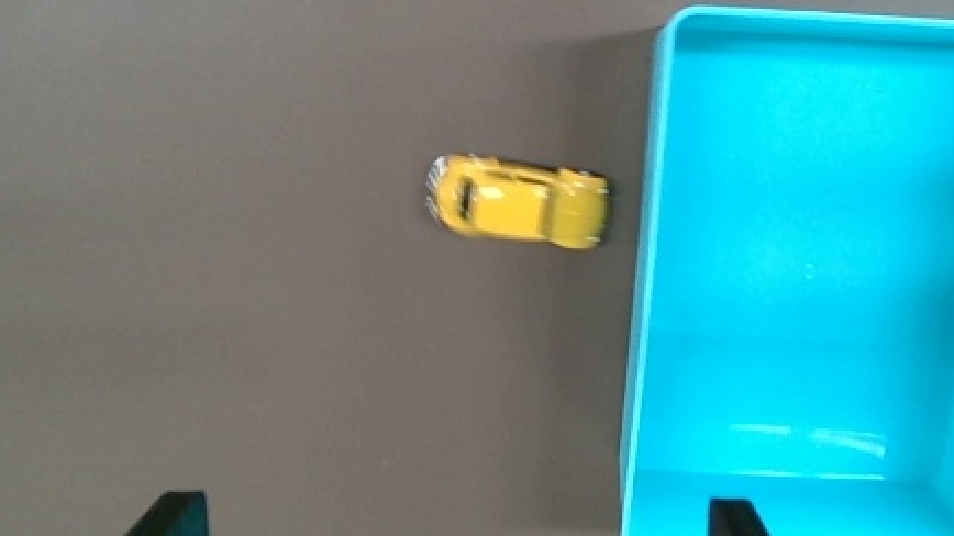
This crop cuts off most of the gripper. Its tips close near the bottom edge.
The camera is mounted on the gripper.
* **offset to the car, gripper frame:** right 0.012 meters, up 0.021 meters, forward 0.352 meters
* **remaining gripper advance to the bin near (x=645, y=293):** 0.309 meters
* **fingertip-to-bin lateral offset:** right 0.082 meters
